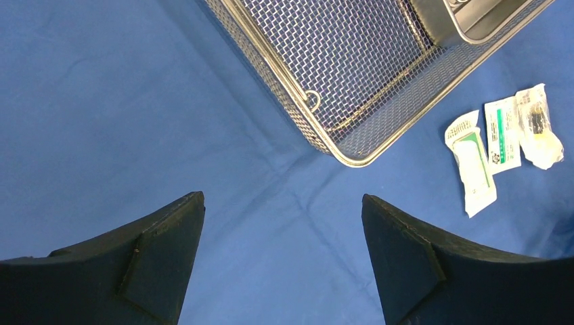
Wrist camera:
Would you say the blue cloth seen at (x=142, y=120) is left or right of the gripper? left
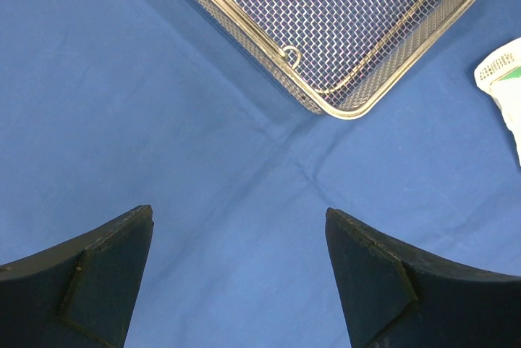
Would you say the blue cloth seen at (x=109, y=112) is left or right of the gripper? left
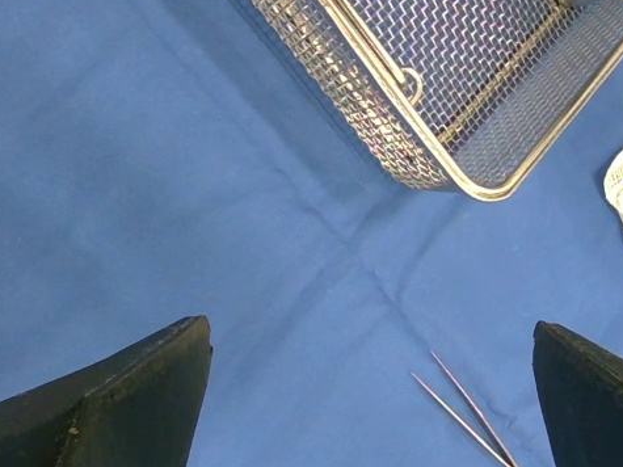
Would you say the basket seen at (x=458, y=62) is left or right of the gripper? right
